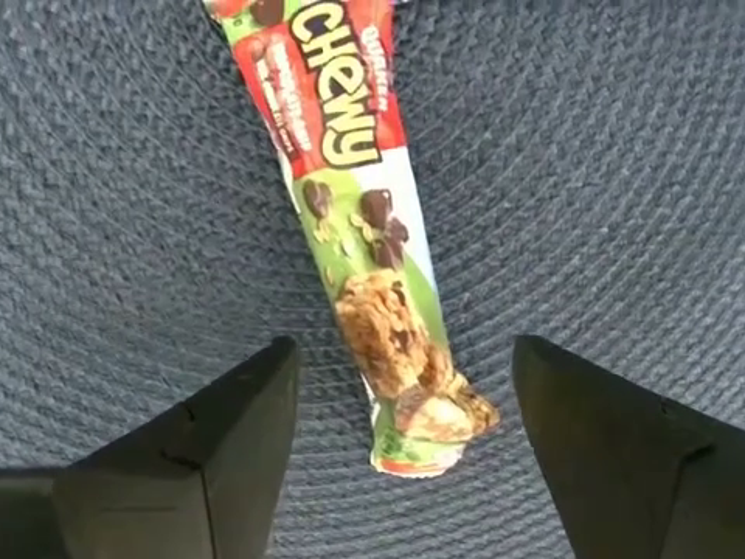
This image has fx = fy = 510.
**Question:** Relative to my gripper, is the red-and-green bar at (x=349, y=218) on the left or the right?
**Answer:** Easy: left.

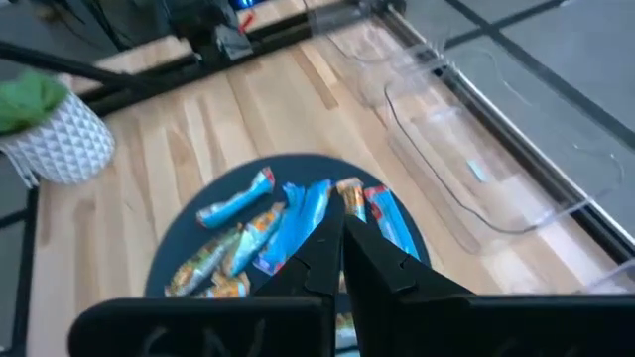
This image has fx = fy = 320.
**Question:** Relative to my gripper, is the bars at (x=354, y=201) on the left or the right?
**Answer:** Easy: right.

